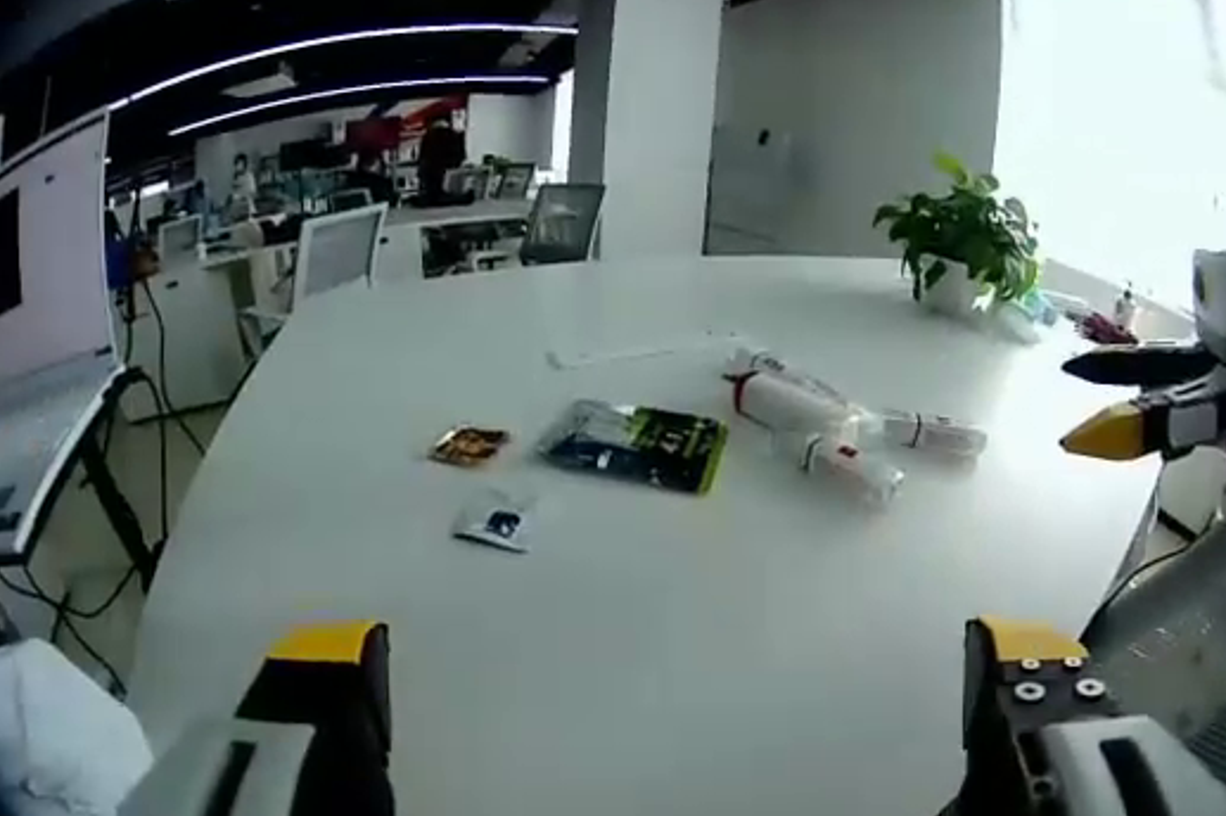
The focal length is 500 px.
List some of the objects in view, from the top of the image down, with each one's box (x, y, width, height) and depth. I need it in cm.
1. green potted plant: [873, 152, 166, 163], 91.3 cm
2. gray mesh chair: [496, 164, 40, 35], 350.9 cm
3. black office chair: [458, 166, 35, 36], 326.8 cm
4. gray mesh chair: [519, 183, 86, 83], 215.3 cm
5. gray mesh chair: [242, 204, 145, 152], 137.5 cm
6. black green package: [538, 401, 190, 92], 44.0 cm
7. small white packet: [877, 408, 109, 50], 48.0 cm
8. small white packet: [453, 489, 81, 64], 34.4 cm

